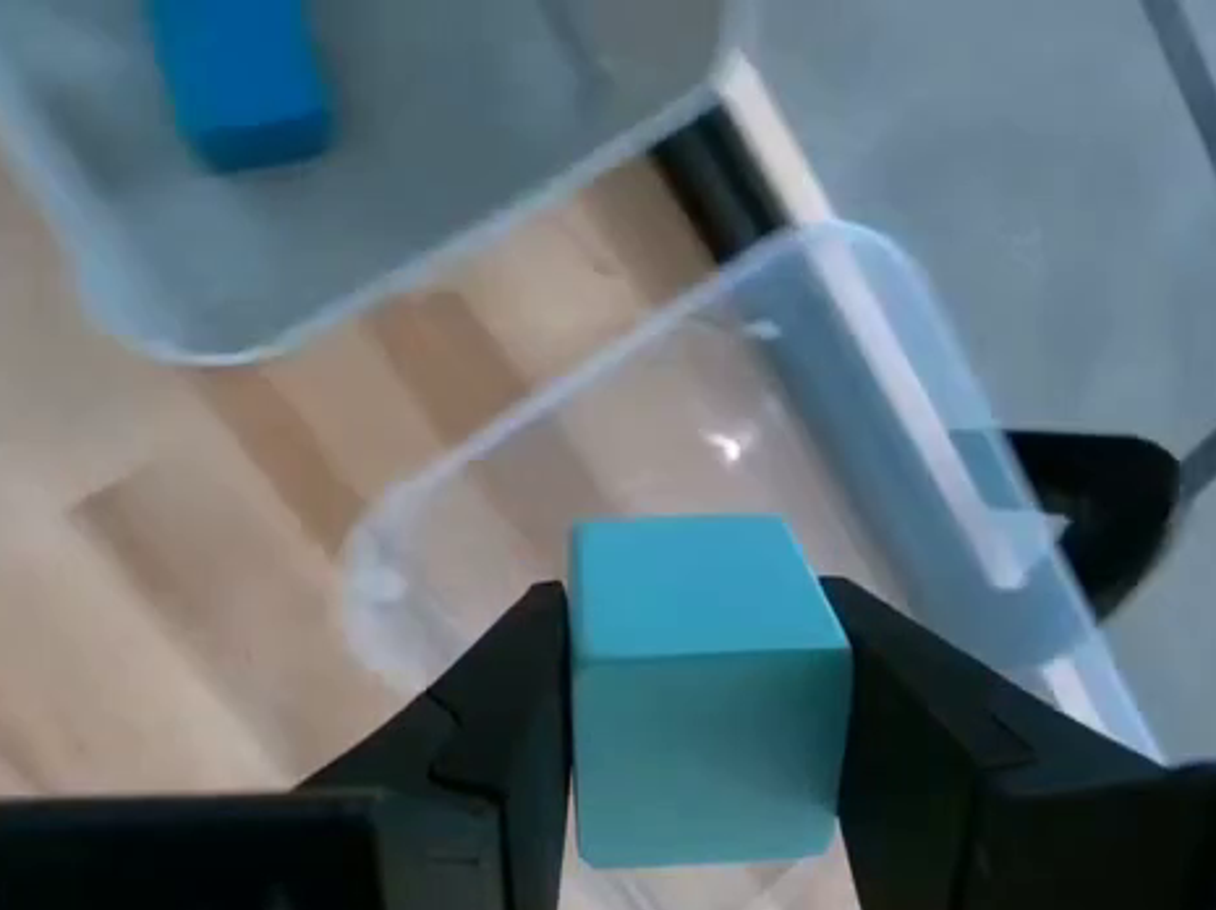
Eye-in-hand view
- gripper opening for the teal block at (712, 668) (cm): 2.8
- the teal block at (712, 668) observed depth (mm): 84
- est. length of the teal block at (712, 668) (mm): 41
